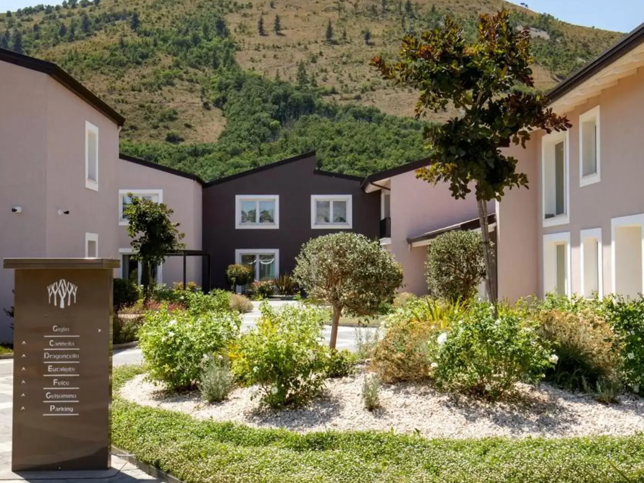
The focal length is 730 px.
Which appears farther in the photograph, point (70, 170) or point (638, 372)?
point (70, 170)

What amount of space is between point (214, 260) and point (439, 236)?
18.6 metres

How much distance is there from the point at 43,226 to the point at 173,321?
8.35 metres

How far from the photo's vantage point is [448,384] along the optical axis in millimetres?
8333

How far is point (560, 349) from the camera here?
9.11 metres

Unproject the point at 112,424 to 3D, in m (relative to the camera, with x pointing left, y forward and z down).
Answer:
(2.34, 8.24, 2.05)

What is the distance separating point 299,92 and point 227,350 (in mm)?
70719

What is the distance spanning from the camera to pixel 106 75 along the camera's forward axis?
74.8m

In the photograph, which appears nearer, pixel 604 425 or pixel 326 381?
pixel 604 425

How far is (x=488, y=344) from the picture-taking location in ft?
26.4

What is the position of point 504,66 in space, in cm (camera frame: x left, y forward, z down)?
(-245, 978, -235)

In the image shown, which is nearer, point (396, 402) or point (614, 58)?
point (396, 402)

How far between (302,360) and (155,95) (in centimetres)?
6915

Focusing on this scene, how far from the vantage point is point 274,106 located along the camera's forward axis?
74.5m

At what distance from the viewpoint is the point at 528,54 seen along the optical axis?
9.95 metres

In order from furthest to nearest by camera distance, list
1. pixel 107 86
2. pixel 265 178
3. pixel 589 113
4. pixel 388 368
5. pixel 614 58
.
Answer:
pixel 107 86 → pixel 265 178 → pixel 589 113 → pixel 614 58 → pixel 388 368

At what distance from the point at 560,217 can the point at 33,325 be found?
1390cm

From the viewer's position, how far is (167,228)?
83.7 ft

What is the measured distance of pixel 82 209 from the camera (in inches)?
779

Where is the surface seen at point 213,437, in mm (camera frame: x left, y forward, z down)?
(1080, 7310, 1947)

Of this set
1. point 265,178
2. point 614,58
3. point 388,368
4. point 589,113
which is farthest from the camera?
point 265,178

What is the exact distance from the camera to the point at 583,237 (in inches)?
641

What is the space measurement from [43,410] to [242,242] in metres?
31.6
